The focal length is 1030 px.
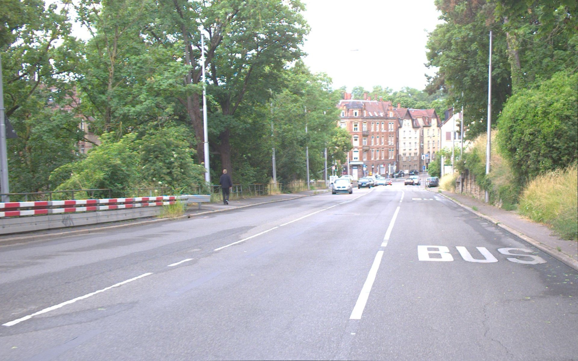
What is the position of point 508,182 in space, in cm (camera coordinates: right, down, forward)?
(1000, 26, 4672)

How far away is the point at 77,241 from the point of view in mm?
22737

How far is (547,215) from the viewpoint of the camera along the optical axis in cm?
2882

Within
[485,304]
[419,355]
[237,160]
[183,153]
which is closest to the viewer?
[419,355]

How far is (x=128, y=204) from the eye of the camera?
32131 mm

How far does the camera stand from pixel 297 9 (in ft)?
201

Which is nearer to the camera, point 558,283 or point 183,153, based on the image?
point 558,283

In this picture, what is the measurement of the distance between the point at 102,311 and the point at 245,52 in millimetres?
53819

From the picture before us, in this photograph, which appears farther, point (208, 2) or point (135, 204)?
point (208, 2)

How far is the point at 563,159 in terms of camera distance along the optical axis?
3981cm

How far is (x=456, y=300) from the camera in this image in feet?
41.2

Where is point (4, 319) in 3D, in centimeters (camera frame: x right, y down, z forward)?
(-282, 142, 1029)

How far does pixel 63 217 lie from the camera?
26.2 meters

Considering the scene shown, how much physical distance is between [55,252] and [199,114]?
129 ft

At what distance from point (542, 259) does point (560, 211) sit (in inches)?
403

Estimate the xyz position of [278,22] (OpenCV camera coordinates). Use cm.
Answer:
(-54, -924, 6216)

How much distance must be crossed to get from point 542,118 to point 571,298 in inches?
1095

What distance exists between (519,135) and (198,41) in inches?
880

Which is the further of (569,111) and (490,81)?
(490,81)

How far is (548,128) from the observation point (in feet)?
130

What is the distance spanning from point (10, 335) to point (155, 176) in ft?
124

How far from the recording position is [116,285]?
45.1 ft

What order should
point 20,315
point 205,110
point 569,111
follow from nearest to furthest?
point 20,315
point 569,111
point 205,110
